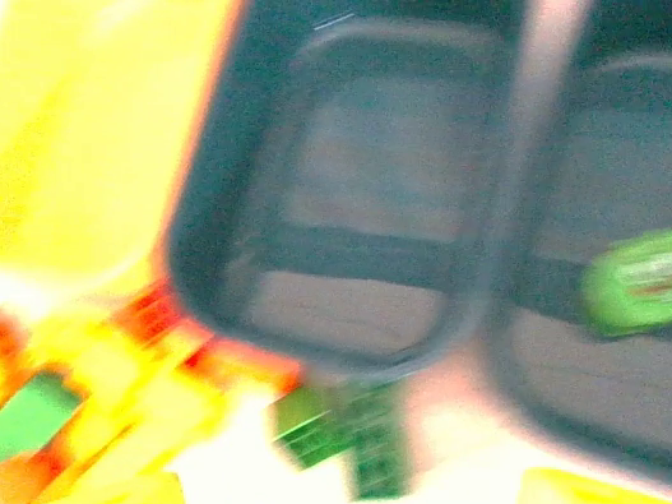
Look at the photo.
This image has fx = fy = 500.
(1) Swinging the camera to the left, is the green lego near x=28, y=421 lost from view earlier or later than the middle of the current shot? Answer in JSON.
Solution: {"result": "later"}
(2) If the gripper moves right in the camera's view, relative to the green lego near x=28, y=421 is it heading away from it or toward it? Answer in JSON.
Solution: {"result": "away from it"}
